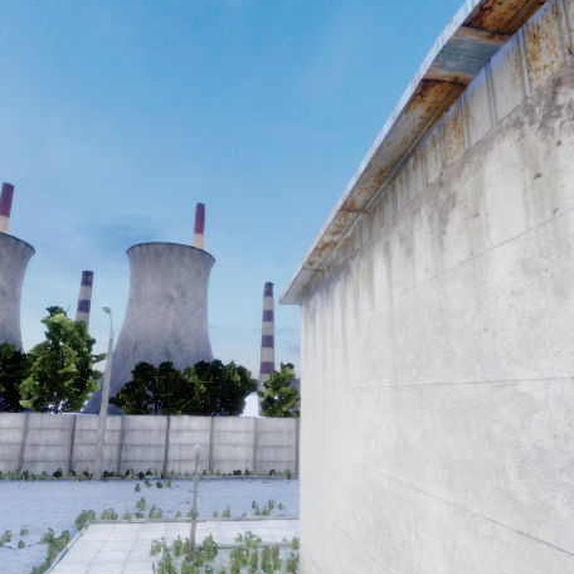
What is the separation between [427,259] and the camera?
18.5 feet

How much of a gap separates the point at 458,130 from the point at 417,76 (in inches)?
32.5

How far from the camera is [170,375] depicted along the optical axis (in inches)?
1149

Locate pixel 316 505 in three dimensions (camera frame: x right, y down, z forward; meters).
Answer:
(0.68, 5.21, 9.37)

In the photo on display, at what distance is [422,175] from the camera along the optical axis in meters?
5.98

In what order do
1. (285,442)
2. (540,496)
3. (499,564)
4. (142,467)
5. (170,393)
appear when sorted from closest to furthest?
(540,496) → (499,564) → (142,467) → (285,442) → (170,393)

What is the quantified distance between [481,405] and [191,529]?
11475 mm

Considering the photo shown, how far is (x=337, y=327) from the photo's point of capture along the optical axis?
8889mm

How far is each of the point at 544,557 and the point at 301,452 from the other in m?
8.06

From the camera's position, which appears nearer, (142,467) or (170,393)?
(142,467)

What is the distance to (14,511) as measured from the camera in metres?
16.2

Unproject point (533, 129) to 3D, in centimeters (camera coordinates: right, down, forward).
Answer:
(232, -148, 407)

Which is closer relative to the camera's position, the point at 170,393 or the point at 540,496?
the point at 540,496

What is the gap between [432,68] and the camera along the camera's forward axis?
4.88 meters

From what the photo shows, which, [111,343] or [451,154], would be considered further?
[111,343]

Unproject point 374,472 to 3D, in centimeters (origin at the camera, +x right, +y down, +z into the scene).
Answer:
(143, 310, 663)

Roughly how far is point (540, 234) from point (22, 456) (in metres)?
29.0

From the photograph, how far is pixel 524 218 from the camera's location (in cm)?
406

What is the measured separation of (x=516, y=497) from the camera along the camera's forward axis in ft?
12.5

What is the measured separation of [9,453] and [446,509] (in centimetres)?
2744

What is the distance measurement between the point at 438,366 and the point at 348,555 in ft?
15.3

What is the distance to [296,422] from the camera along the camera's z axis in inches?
1079

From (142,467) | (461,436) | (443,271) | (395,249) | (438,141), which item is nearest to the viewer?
(461,436)
